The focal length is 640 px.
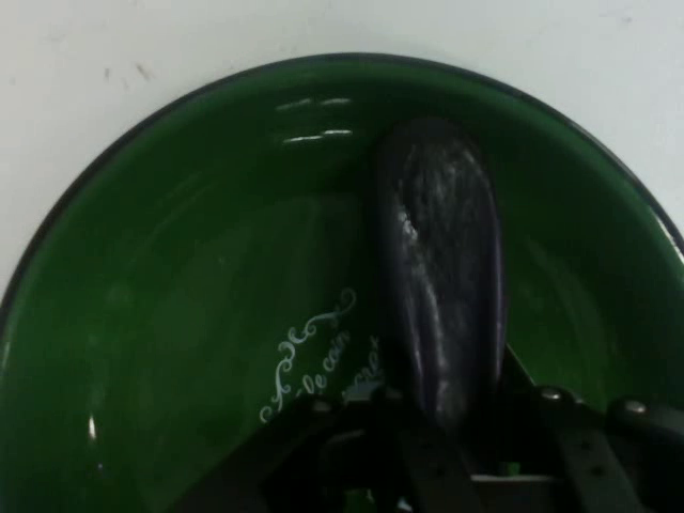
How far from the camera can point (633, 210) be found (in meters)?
0.212

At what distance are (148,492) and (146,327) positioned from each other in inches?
2.17

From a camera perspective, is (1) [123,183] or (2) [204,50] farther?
(2) [204,50]

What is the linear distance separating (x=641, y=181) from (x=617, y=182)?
0.084 ft

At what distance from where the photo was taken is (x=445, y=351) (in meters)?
0.158

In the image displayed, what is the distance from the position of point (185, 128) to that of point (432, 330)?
11.2cm

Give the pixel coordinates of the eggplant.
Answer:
(442, 279)

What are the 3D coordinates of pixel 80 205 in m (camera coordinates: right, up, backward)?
(-0.085, 0.016, -0.211)

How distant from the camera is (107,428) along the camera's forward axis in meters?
0.220

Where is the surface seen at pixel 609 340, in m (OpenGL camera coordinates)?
(0.090, -0.029, -0.221)

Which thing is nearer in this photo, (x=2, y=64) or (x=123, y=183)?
(x=123, y=183)

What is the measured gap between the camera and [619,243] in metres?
0.216

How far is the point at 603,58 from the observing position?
241 mm

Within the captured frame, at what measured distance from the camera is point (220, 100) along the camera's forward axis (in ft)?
0.707

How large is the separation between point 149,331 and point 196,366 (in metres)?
0.021

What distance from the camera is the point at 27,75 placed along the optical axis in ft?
0.809

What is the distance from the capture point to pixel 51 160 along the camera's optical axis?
24.1cm

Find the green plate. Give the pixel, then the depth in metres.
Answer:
[160, 320], 0.228 metres
